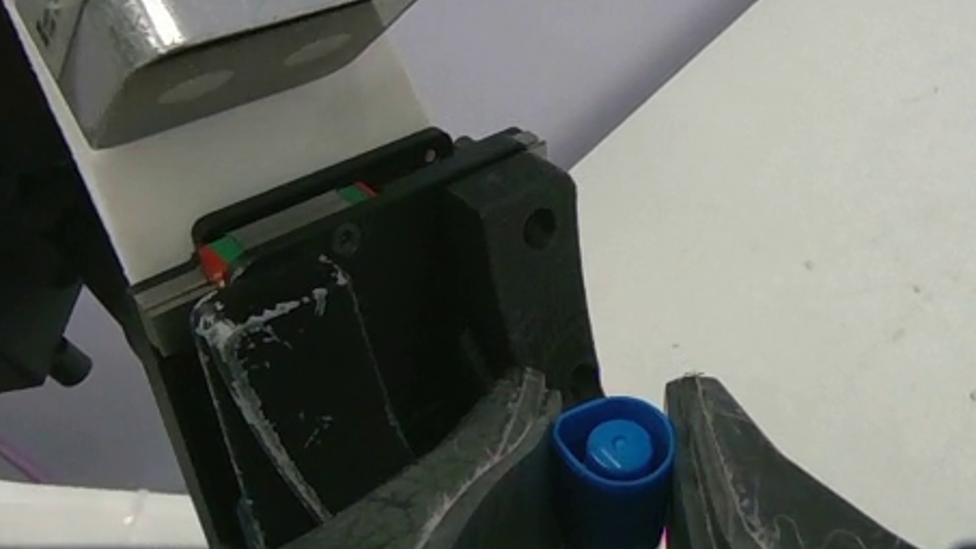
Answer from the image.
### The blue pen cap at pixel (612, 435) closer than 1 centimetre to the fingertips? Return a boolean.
false

